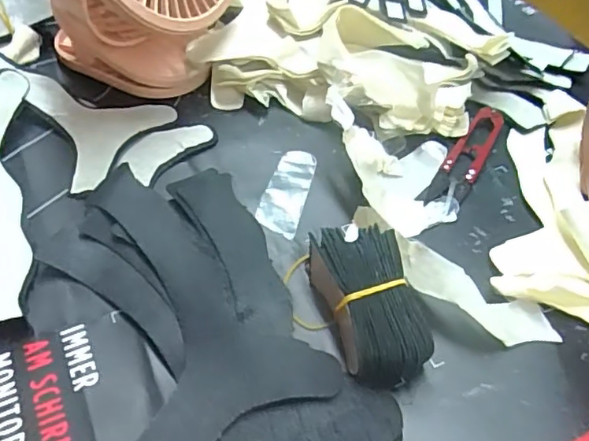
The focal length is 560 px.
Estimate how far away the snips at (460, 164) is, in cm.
37.2
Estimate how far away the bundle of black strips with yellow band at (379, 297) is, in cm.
29.0
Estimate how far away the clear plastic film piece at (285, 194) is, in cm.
35.8
